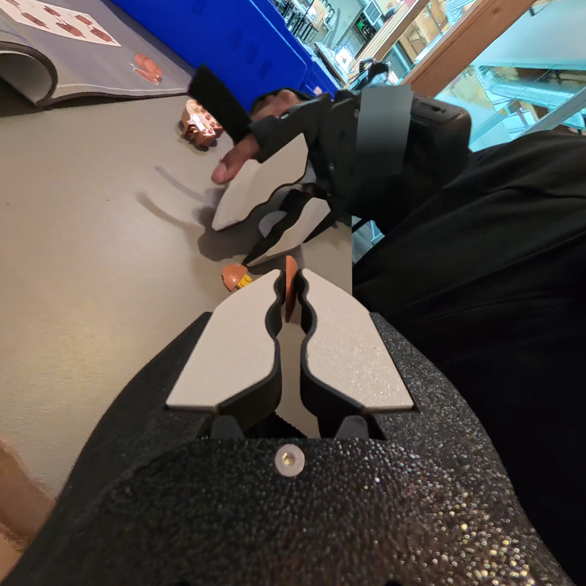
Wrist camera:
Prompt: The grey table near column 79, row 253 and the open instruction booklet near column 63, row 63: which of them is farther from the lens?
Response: My answer is the open instruction booklet.

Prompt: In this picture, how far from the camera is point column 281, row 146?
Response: Close to 172 millimeters.

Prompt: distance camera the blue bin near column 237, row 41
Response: Its depth is about 317 millimeters.

